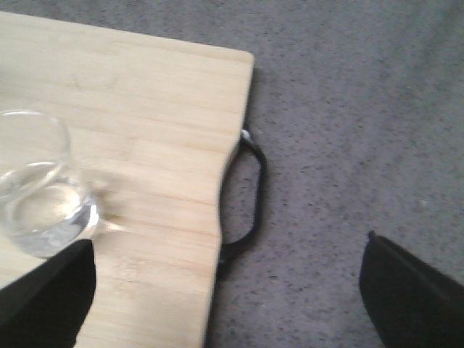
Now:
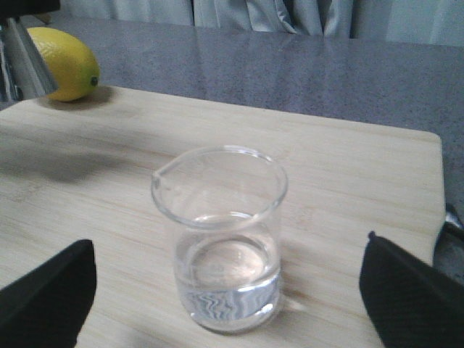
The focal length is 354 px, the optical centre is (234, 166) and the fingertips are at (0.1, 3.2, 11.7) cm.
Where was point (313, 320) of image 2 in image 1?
[125, 235]
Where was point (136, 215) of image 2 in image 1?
out of view
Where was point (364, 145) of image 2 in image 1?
[187, 68]
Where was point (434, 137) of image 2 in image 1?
[248, 56]
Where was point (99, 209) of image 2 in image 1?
out of view
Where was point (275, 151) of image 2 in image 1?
[104, 79]
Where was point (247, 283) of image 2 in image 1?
[65, 218]
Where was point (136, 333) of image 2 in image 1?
out of view
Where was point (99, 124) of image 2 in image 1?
out of view
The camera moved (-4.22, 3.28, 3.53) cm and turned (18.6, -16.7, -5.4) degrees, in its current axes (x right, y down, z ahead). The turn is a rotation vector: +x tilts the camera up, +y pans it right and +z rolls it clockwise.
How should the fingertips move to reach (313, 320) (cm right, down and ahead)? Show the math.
In image 1: (125, 235)
Lens distortion: small
Without the rotation = (125, 235) rotated by (-18.6, 16.7, 5.4) degrees = (214, 354)
Parallax in x = 214 − 313 = -99 px
Pixels from centre = 214 − 234 = -20 px
Depth = (focal length × move right − pixels from centre × move ahead) / parallax = (354 × (-4.22) − (-20) × 3.53) / (-99) = (-1493.88 − (-70.6)) / (-99) = -1423.28 / (-99) = 14.4 cm
Right of the camera = (x − centre x) × depth / focal length = (313 − 234) × 14.4 / 354 = 3.2 cm
Down from the camera = (y − centre y) × depth / focal length = (320 − 166) × 14.4 / 354 = 6.3 cm
Offset = (right, down, depth) − fingertips = (3.2, 6.3, 14.4) − (0.1, 3.2, 11.7) = (3.1, 3.1, 2.7) cm
Is that point where the fingertips would close? no
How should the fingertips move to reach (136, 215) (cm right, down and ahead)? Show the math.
In image 1: out of view, so can't triangulate
Depth by eye ≈ 20.5 cm
Right of the camera = (x − centre x) × depth / focal length = (136 − 234) × 20.5 / 354 = -5.7 cm
Down from the camera = (y − centre y) × depth / focal length = (215 − 166) × 20.5 / 354 = 2.8 cm
Offset = (right, down, depth) − fingertips = (-5.7, 2.8, 20.5) − (0.1, 3.2, 11.7) = (-5.8, -0.4, 8.8) cm
Is that point where the fingertips would close? no
